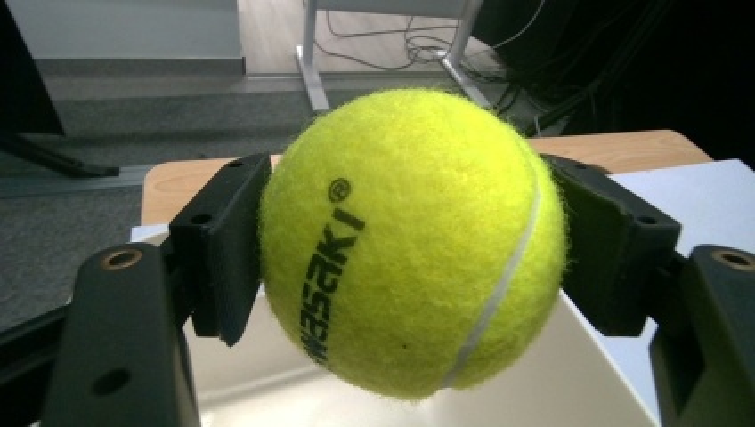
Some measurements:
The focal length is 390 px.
Would you mind estimating how wide the yellow-green tennis ball is? [cm] -> 6.5
